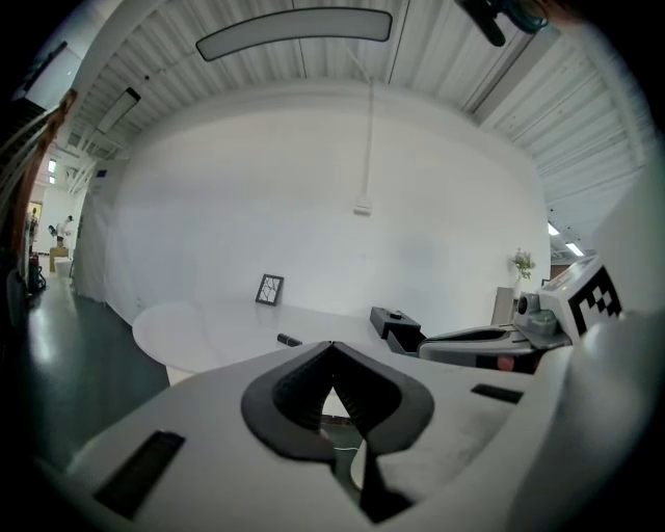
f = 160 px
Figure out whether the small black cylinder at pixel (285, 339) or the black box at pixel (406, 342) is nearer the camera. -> the small black cylinder
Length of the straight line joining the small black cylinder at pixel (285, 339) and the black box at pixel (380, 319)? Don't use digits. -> three hundred seventy-seven millimetres
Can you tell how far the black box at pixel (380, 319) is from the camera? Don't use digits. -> five hundred ninety-five millimetres
